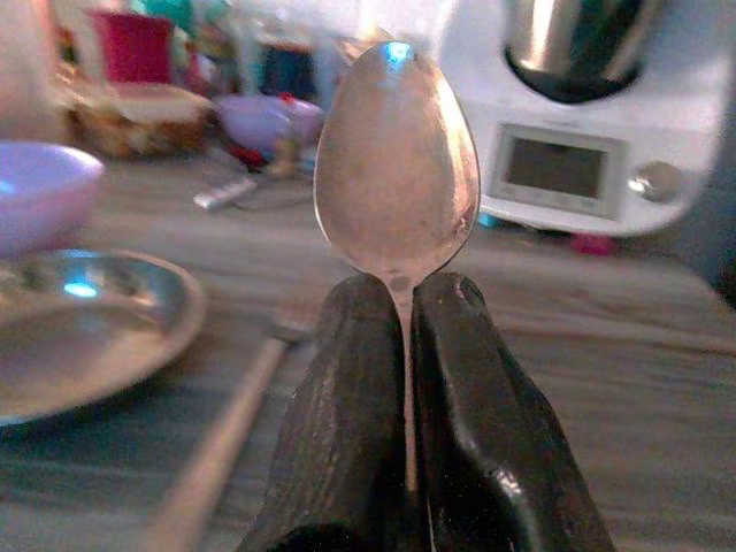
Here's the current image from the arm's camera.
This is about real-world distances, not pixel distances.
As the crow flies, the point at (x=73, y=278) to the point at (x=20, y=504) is 0.14m.
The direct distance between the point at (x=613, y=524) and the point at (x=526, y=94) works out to 0.41m.
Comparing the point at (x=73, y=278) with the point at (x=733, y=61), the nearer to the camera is the point at (x=73, y=278).
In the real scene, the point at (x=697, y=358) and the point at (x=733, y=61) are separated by 0.31m, point to point.
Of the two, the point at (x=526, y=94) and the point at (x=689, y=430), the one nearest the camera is the point at (x=689, y=430).
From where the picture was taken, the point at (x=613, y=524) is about 0.18m away.
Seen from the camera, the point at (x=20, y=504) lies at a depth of 0.17m.
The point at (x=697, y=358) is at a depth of 0.29m.
